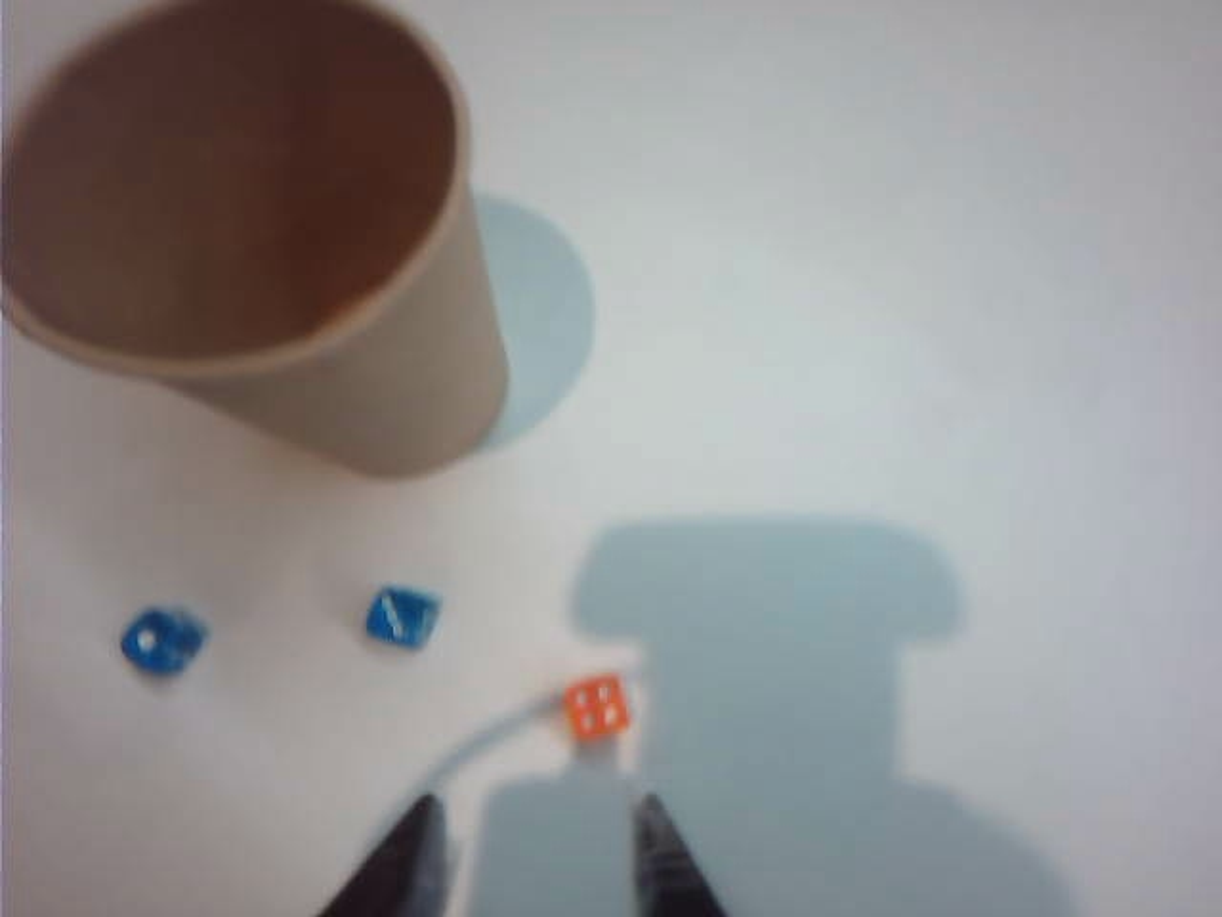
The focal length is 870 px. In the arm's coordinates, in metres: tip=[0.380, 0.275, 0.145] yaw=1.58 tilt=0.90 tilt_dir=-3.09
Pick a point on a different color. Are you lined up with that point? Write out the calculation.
Different color: at (598, 711)
Going straight down, the gripper lands at: (610, 785)
Offset right in the picture ≈ -0.002 m
Offset up in the picture ≈ 0.015 m
Picture right, in the arm's axes = (cos(yaw), sin(yaw)) = (cos(1.58), sin(1.58)) = (-0.009, 1.000)
Picture up, in the arm's axes = (-sin(yaw), cos(yaw)) = (-1.000, -0.009)
Move = offset right · picture right + offset up · picture up = -0.002 · (-0.009, 1.000) + 0.015 · (-1.000, -0.009) = (-0.015, -0.002) m
Goal = tip + move = (0.380, 0.275) + (-0.015, -0.002) = (0.365, 0.273) m
Distance to move = √((-0.015)² + (-0.002)²) = 0.015 m
Lined up (within 0.02 m)? 0.015 < 0.02, so yes
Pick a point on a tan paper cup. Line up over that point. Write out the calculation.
Tan paper cup: at (268, 249)
Going straight down, the gripper lands at: (610, 785)
Offset right in the picture ≈ -0.076 m
Offset up in the picture ≈ 0.112 m
Picture right, in the arm's axes = (cos(yaw), sin(yaw)) = (cos(1.58), sin(1.58)) = (-0.009, 1.000)
Picture up, in the arm's axes = (-sin(yaw), cos(yaw)) = (-1.000, -0.009)
Move = offset right · picture right + offset up · picture up = -0.076 · (-0.009, 1.000) + 0.112 · (-1.000, -0.009) = (-0.111, -0.077) m
Goal = tip + move = (0.380, 0.275) + (-0.111, -0.077) = (0.269, 0.198) m
Distance to move = √((-0.111)² + (-0.077)²) = 0.135 m
Lined up before moving (within 0.02 m)? 0.135 ≥ 0.02, so no
